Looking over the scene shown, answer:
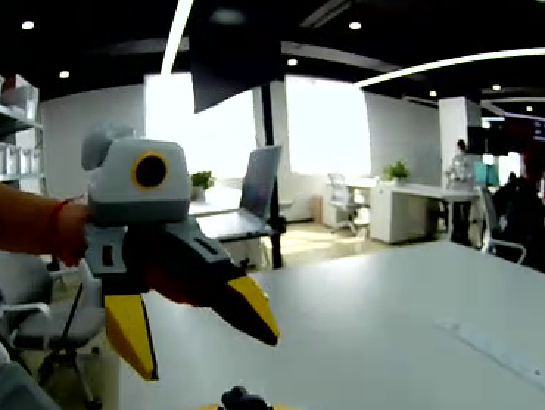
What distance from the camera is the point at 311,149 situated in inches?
202.50

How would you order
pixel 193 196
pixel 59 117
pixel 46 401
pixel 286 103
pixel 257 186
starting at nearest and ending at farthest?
pixel 46 401 < pixel 257 186 < pixel 193 196 < pixel 59 117 < pixel 286 103

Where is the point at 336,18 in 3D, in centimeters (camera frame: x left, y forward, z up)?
(-90.3, 361.2, 252.2)

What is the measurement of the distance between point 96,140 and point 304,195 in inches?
197.89

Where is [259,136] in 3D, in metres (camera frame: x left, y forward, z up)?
(0.161, 4.366, 0.972)

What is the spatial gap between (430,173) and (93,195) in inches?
269.63

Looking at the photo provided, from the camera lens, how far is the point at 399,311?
596mm

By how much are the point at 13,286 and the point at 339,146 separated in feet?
16.550

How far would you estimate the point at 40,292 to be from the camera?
4.221 ft

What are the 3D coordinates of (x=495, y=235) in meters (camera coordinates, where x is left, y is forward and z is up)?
(-1.692, 1.929, -0.138)

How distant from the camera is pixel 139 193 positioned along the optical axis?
0.678 ft

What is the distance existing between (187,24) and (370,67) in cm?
295.3

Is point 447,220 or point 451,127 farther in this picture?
point 451,127

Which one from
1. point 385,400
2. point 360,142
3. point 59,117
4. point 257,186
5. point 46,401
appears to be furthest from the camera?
point 360,142

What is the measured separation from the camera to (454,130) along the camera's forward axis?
5385mm

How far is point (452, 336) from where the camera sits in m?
0.478

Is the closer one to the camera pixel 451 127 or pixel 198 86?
pixel 198 86

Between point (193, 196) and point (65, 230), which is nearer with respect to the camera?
point (65, 230)

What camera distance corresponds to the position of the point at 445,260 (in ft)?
3.018

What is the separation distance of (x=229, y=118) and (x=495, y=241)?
3632 millimetres

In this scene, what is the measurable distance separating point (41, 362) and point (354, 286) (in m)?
1.746

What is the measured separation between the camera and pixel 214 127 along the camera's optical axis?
14.049ft

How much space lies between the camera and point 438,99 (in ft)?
19.447
